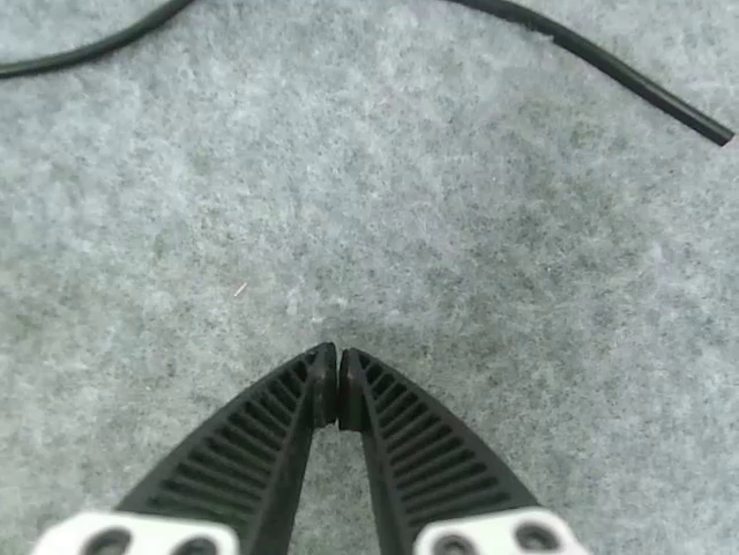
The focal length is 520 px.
What is the range offset of pixel 694,377 behind pixel 31,493 in cm? 3.6
What is the range offset of pixel 648,135 behind pixel 238,387 in cm? 2.7
5 cm: is pixel 125,379 farther than that from the camera? yes
